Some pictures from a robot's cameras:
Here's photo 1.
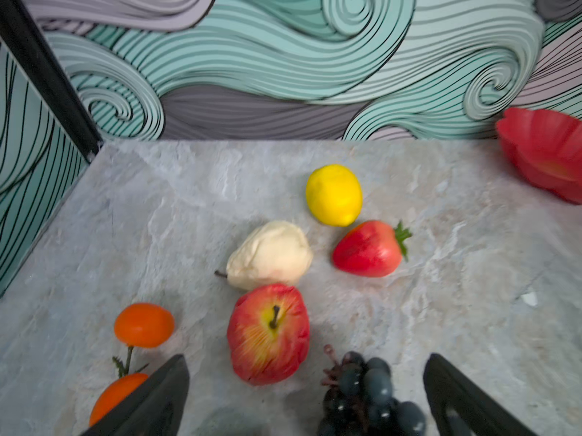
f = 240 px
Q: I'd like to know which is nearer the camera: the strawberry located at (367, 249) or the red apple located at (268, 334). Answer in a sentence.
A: Of the strawberry located at (367, 249) and the red apple located at (268, 334), the one in front from the camera's view is the red apple.
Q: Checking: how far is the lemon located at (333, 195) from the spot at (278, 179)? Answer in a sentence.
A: The straight-line distance between the lemon located at (333, 195) and the spot at (278, 179) is 117 millimeters.
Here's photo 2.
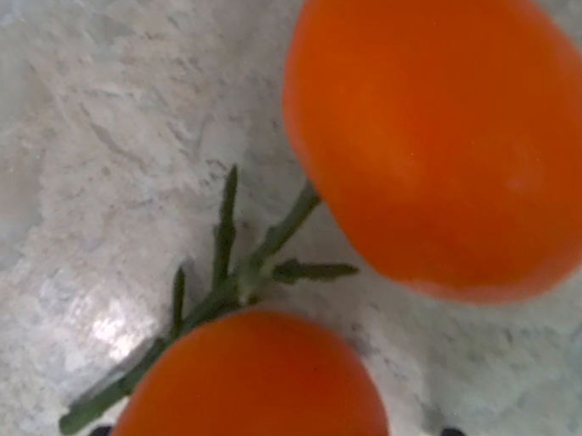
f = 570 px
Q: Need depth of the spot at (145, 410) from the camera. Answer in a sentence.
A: As far as I can tell, the spot at (145, 410) is 79 millimeters from the camera.
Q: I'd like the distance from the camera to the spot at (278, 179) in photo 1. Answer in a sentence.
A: The spot at (278, 179) in photo 1 appears at a camera distance of 373 millimeters.
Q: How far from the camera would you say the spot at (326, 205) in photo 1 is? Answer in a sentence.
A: Looking through the camera, the spot at (326, 205) in photo 1 is about 288 millimeters away.
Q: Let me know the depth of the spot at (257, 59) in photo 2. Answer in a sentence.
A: The estimated depth of the spot at (257, 59) in photo 2 from the camera is 94 millimeters.
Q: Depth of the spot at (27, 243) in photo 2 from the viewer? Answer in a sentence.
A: The camera's distance to the spot at (27, 243) in photo 2 comes out to 108 millimeters.
